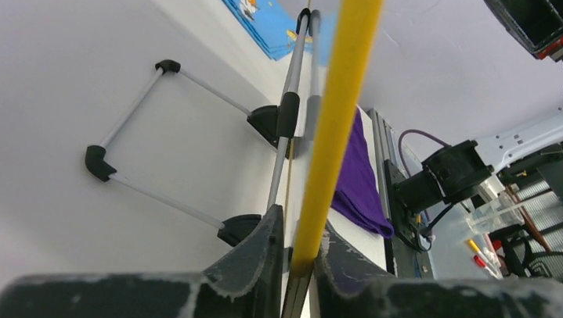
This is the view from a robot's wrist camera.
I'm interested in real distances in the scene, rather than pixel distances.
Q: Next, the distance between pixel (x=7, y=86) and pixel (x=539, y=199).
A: 513.0 centimeters
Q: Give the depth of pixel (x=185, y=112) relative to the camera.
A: 31.6 centimeters
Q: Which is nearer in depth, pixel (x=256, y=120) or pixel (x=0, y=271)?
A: pixel (x=0, y=271)
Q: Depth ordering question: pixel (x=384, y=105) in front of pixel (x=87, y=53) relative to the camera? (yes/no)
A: no
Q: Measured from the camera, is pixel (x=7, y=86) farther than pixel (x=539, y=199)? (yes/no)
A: no
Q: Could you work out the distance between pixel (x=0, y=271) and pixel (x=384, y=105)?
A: 79.0 centimeters
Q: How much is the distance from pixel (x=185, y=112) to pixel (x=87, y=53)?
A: 8.7 centimeters
